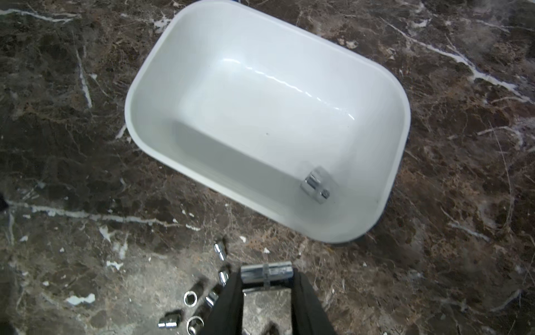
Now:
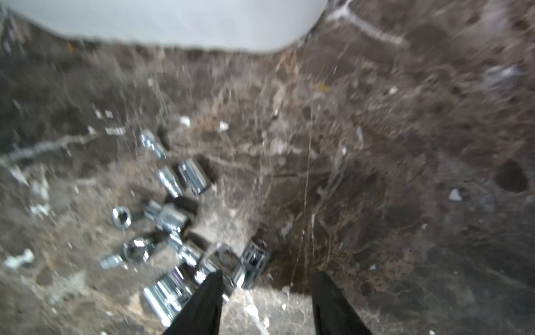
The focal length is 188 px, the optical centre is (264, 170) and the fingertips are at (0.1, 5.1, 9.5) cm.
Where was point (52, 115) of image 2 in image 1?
[147, 200]
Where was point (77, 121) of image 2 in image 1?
[166, 210]
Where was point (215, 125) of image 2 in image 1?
[261, 248]
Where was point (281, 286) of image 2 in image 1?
out of view
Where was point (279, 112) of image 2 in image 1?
[301, 254]
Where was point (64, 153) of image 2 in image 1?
[148, 229]
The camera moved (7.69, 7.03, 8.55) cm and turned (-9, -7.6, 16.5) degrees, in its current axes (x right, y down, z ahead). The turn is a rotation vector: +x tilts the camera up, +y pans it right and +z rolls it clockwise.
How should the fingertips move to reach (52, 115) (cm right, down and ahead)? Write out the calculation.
Same point in image 1: (147, 200)
Lens distortion: small
With the camera's turn undone = (147, 200) rotated by (9, 7.6, -16.5) degrees = (189, 195)
Shift in x = 189 - 52 = 137 px
Pixels from centre = 189 - 264 = -75 px
Depth = (focal length * move right - pixels from centre * move ahead) / shift = (188 * 7.69 - (-75) * 8.55) / 137 = (1445.72 - (-641.25)) / 137 = 2086.97 / 137 = 15.2 cm
Right of the camera ≈ -17.3 cm
Down from the camera ≈ -4.2 cm
Offset = (right, down, depth) - fingertips = (-17.3, -4.2, 15.2) - (0.1, 5.1, 9.5) = (-17.4, -9.3, 5.7) cm
Would closing now pinch that exact spot? no
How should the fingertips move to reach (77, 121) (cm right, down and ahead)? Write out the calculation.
Same point in image 1: (166, 210)
Lens distortion: small
With the camera's turn undone = (166, 210) rotated by (9, 7.6, -16.5) degrees = (208, 199)
Shift in x = 208 - 77 = 131 px
Pixels from centre = 208 - 264 = -56 px
Depth = (focal length * move right - pixels from centre * move ahead) / shift = (188 * 7.69 - (-56) * 8.55) / 131 = (1445.72 - (-478.8)) / 131 = 1924.52 / 131 = 14.7 cm
Right of the camera ≈ -14.7 cm
Down from the camera ≈ -3.7 cm
Offset = (right, down, depth) - fingertips = (-14.7, -3.7, 14.7) - (0.1, 5.1, 9.5) = (-14.8, -8.8, 5.2) cm
Would closing now pinch that exact spot? no
